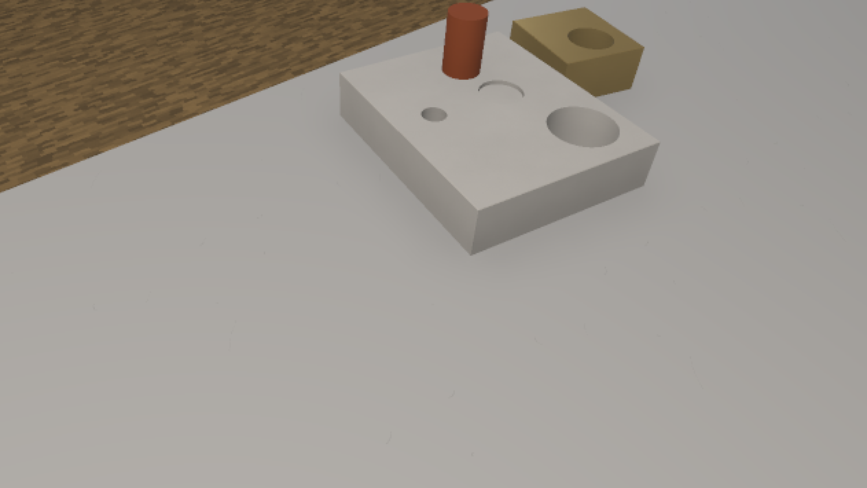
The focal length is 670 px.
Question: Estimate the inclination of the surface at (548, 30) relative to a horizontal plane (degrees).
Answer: 0

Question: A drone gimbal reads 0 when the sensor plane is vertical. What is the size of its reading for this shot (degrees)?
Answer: 44

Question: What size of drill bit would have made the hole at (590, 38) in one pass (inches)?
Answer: 1.4

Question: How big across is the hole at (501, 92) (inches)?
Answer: 1.2

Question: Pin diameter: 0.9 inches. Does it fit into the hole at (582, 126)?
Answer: Yep.

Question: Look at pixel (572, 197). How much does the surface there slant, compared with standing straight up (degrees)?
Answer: 0

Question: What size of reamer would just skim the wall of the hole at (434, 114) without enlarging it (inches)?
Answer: 0.7

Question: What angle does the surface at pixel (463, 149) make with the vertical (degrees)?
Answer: 90

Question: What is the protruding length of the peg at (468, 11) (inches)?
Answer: 1.7

